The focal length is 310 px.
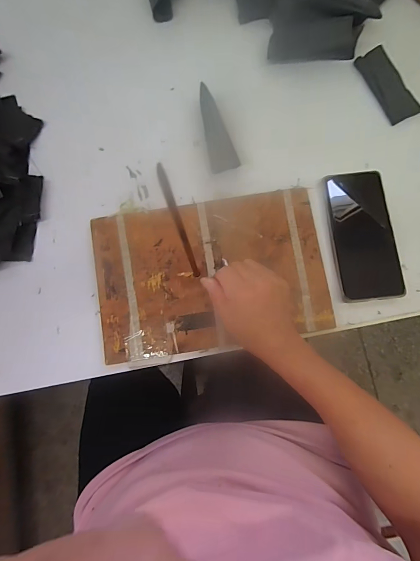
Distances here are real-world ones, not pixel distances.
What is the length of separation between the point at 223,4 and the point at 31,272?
0.459 meters

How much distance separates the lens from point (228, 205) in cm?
38.5

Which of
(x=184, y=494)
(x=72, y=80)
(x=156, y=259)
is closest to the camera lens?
(x=184, y=494)

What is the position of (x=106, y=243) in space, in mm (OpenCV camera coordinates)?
(-128, -46, 375)

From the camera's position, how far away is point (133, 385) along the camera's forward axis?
50.6 centimetres

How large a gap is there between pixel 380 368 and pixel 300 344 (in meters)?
0.986

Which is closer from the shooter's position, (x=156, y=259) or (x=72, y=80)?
(x=156, y=259)

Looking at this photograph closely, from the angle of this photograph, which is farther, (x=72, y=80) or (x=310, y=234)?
(x=72, y=80)

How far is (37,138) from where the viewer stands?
414 millimetres

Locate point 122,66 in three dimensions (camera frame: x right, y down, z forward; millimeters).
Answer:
(-126, -305, 437)

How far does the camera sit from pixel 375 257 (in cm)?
37.3

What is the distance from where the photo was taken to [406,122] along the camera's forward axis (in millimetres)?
408

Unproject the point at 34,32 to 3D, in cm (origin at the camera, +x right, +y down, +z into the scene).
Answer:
(-25.6, -36.2, 44.7)

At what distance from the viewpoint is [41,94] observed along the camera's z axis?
16.89 inches

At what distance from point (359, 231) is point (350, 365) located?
2.953 ft

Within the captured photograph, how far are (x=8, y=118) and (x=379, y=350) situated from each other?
1.221m

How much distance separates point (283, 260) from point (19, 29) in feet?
1.674

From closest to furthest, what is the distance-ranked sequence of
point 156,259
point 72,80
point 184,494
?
point 184,494 → point 156,259 → point 72,80

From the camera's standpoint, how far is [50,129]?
41.8cm

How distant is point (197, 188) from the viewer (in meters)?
0.400

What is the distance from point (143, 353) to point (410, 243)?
0.354m

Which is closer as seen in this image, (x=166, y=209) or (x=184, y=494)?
(x=184, y=494)

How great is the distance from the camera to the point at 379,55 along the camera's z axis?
1.354 ft
